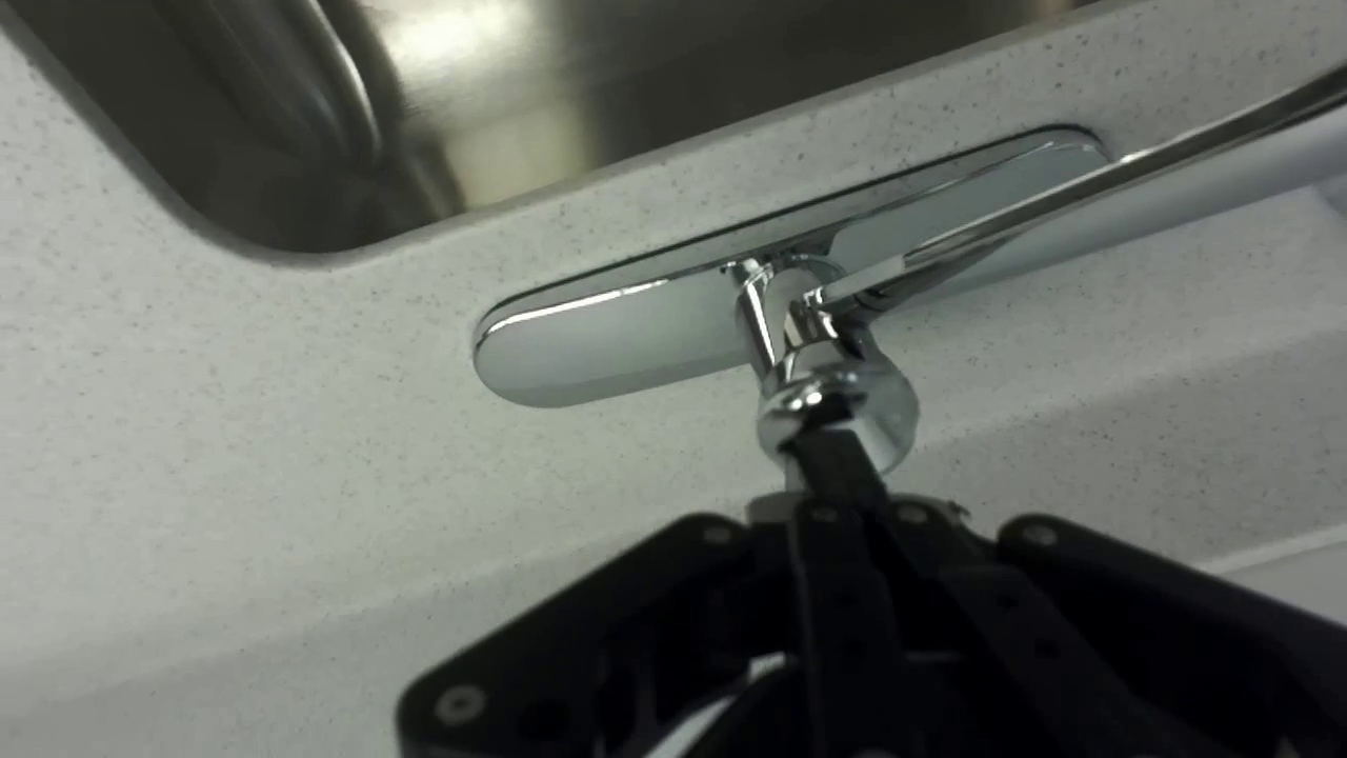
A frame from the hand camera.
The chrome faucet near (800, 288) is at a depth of 27.6 centimetres.
